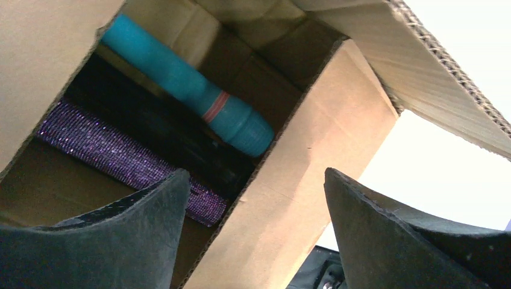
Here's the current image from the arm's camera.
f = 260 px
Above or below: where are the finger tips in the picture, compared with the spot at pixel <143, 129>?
below

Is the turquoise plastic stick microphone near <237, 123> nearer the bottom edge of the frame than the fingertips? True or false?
false

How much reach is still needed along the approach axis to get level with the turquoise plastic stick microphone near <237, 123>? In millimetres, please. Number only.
89

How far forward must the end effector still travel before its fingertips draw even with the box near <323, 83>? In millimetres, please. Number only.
37

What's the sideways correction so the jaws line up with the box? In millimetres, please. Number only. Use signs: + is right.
38

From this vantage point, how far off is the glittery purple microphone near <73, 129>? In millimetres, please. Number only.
209

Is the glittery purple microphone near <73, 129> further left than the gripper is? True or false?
true

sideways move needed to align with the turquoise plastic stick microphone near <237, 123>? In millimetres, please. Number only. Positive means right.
-19

